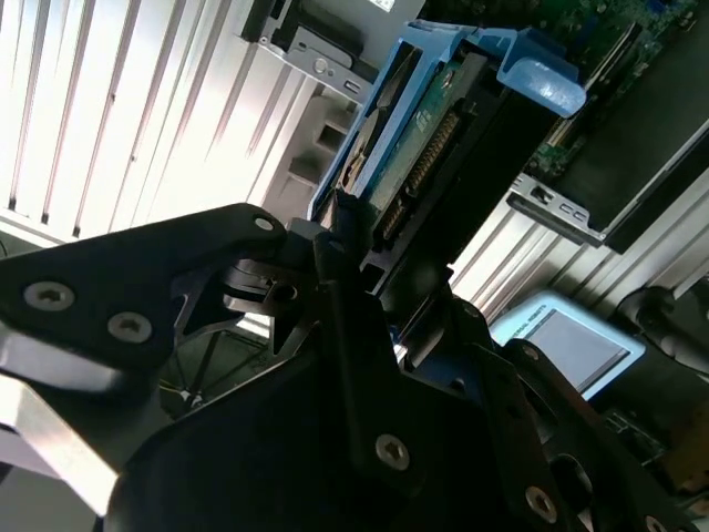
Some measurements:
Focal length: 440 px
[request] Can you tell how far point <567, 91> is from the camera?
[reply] 9.5 centimeters
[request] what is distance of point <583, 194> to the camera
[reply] 44.9 centimeters
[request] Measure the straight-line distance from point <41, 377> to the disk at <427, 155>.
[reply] 9.5 centimeters
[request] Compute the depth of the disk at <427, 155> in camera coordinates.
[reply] 11.6 centimeters
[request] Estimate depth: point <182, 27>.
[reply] 44.9 centimeters
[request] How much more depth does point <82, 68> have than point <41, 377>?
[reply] 40.4 centimeters
